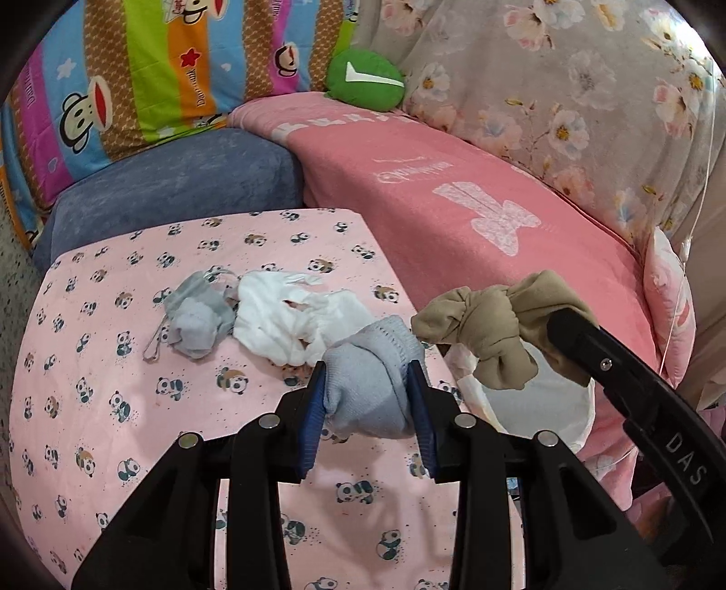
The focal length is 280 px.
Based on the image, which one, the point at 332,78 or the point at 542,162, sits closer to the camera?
the point at 542,162

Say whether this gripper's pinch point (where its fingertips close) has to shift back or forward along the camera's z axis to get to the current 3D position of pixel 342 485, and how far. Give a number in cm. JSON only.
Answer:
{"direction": "forward", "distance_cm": 8.5}

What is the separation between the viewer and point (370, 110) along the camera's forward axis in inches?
37.19

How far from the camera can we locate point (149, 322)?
0.883 ft

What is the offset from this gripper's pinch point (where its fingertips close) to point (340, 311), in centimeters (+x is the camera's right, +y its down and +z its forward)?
(-3.0, -2.1, 15.4)

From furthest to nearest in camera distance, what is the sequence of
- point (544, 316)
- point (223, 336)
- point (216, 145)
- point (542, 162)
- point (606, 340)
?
1. point (542, 162)
2. point (216, 145)
3. point (223, 336)
4. point (544, 316)
5. point (606, 340)

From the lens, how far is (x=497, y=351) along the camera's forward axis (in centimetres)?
11.7

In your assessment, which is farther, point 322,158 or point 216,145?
point 216,145

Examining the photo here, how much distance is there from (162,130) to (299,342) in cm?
89.5

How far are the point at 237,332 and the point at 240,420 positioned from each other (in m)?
0.088

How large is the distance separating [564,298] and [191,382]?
32.2 cm

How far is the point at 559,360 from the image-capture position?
0.337 ft

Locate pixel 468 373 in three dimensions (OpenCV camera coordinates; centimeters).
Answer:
(11.7, 9.0, 30.8)

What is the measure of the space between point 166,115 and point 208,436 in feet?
2.983

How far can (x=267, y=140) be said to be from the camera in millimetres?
705

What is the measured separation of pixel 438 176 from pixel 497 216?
170 millimetres

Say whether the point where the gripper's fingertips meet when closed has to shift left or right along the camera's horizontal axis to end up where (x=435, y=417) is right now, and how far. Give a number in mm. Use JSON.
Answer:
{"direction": "right", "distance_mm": 21}

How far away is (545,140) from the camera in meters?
0.727

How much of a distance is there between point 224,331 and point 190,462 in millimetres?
252

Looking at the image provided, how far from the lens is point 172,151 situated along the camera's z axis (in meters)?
0.606

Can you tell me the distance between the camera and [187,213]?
0.516 metres

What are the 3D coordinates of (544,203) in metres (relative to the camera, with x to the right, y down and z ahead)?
(0.529, -0.285, 0.691)

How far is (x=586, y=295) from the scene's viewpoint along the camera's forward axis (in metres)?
0.439

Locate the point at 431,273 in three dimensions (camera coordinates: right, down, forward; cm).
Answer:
(12.0, -4.6, 52.9)

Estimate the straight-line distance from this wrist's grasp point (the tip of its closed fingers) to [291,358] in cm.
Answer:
14.4

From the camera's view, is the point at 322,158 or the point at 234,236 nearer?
the point at 234,236

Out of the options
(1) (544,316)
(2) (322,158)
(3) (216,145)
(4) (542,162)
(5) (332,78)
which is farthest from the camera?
(5) (332,78)
